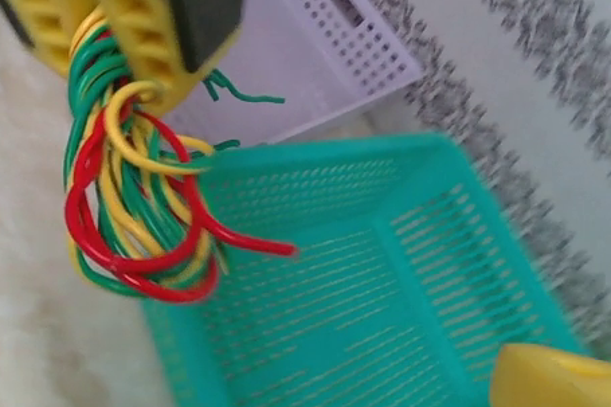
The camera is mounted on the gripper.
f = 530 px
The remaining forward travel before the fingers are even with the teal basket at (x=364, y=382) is 9 inches.
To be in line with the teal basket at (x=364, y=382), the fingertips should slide 4 inches to the right.
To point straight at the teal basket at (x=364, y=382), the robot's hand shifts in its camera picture down.
